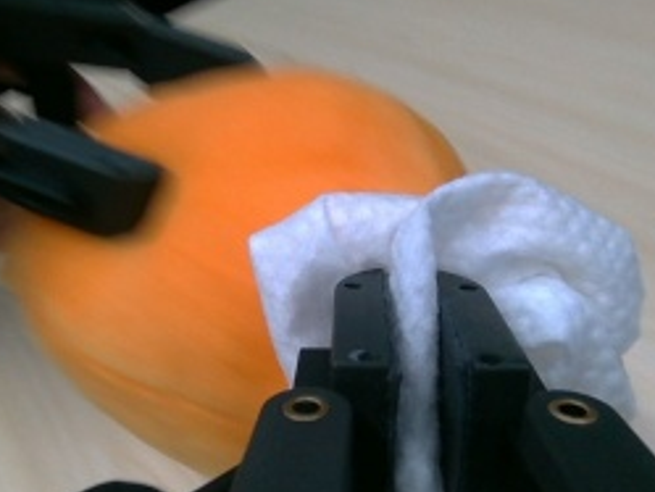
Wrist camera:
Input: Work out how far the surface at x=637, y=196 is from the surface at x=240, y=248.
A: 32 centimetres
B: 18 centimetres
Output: B
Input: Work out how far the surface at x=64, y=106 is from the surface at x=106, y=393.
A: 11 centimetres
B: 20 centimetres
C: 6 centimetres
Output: A
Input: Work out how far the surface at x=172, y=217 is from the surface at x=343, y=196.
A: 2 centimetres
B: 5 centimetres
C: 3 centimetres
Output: B
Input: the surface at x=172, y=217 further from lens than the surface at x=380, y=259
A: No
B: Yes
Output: B
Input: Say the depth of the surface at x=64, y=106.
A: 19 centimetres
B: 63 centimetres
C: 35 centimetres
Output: A
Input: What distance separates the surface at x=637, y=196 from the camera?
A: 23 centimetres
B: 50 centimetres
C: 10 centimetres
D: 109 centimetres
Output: A
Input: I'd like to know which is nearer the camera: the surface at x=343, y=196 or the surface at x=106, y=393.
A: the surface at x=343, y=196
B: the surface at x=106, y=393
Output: A
